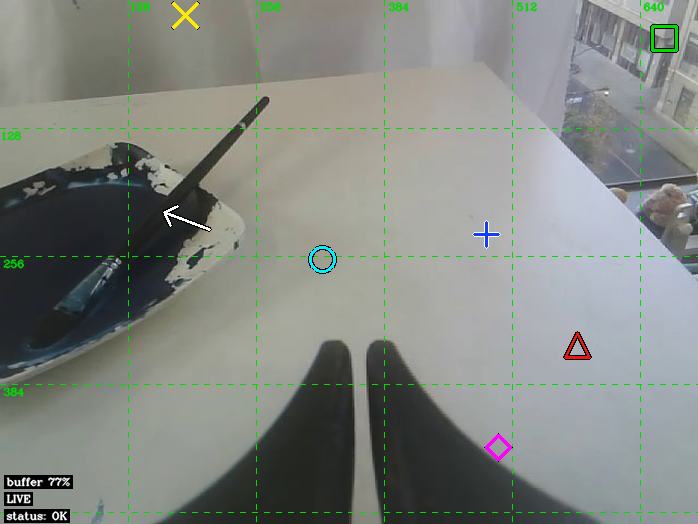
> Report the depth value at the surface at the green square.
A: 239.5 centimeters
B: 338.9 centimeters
A
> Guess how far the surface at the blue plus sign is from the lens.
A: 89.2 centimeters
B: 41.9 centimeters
B
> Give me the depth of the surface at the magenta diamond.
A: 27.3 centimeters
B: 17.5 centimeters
A
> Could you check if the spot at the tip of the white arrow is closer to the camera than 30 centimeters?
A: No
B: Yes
A
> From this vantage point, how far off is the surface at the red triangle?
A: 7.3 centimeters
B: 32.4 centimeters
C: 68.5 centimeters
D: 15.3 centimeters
B
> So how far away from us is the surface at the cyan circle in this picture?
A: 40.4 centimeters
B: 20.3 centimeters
A
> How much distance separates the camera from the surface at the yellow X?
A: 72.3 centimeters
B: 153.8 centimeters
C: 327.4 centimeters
A
